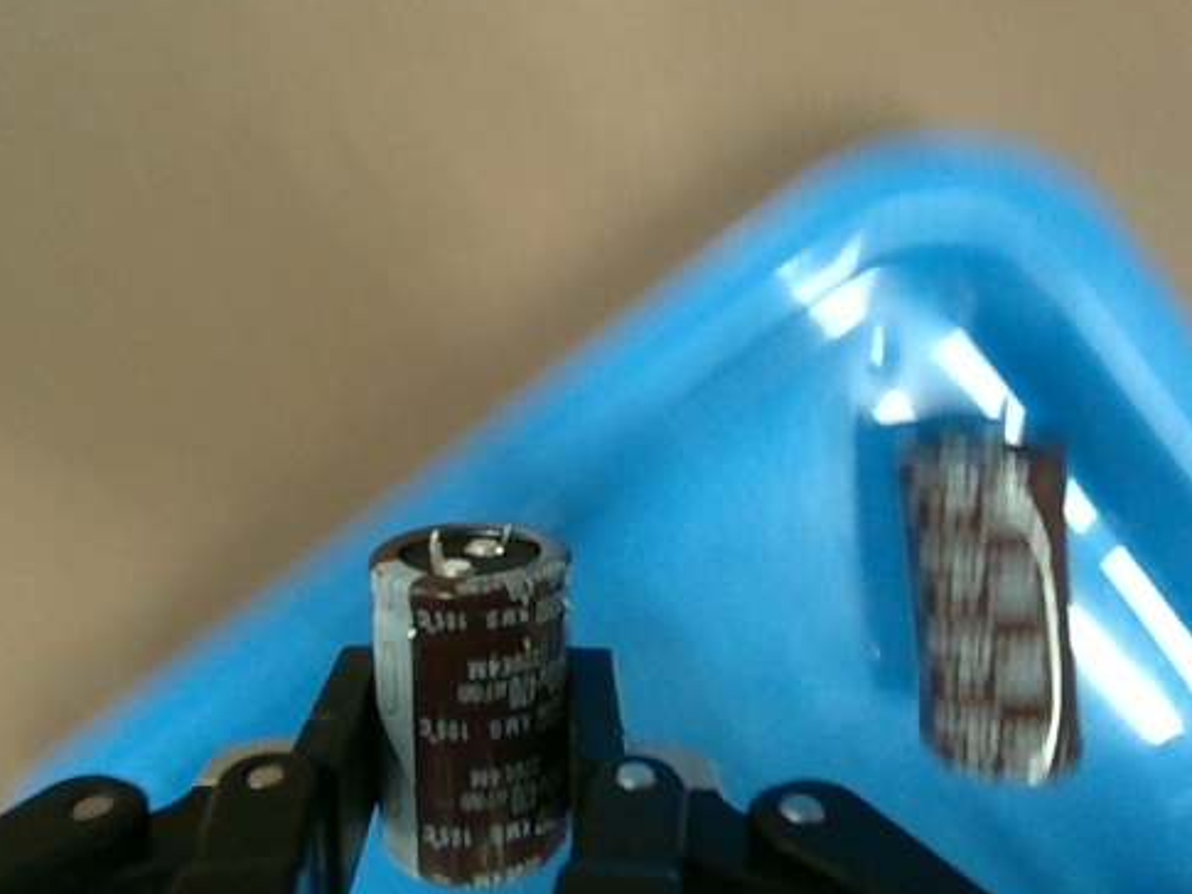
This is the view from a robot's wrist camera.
Compute the real length of the upright dark brown capacitor.
A: 0.140 metres
B: 0.051 metres
C: 0.084 metres
D: 0.232 metres
B

Can you estimate how wide the upright dark brown capacitor actually is?
A: 0.014 metres
B: 0.027 metres
C: 0.050 metres
D: 0.093 metres
B

i need the depth for the upright dark brown capacitor
A: 0.050 metres
B: 0.127 metres
C: 0.080 metres
D: 0.031 metres
B

